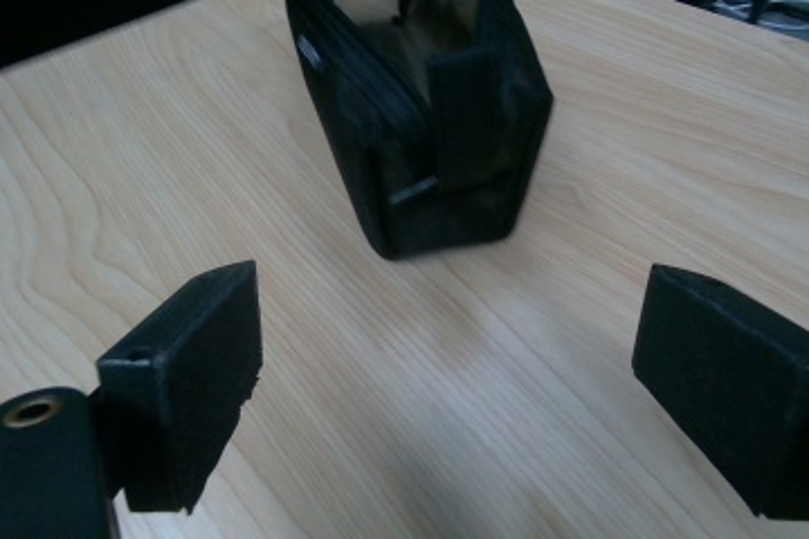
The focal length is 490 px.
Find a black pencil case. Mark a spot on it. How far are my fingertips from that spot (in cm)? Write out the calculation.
Where the fingertips would meet: at (437, 297), depth ≈ 11.2 cm
Black pencil case: at (425, 108), depth ≈ 14.4 cm
Ahead = object depth - fingertip depth = 14.4 - 11.2 = 3.2 cm
Right of the fingertips ≈ -0.1 cm
Down from the fingertips ≈ -5.4 cm
Distance = sqrt(ahead^2 + right^2 + down^2) = sqrt(3.2^2 + (-0.1)^2 + (-5.4)^2) = 6.3 cm
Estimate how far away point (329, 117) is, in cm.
15.2
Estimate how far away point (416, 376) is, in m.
0.159
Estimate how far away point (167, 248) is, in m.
0.202
